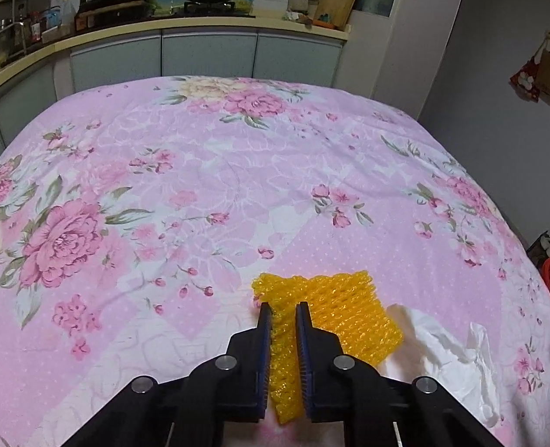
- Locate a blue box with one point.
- no blue box in view
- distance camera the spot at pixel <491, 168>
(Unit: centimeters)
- approx. 157.3 centimeters
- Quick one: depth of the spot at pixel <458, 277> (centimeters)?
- approx. 17.7 centimeters
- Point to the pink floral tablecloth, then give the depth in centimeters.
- <194, 183>, 20.2 centimeters
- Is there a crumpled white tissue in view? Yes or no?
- yes
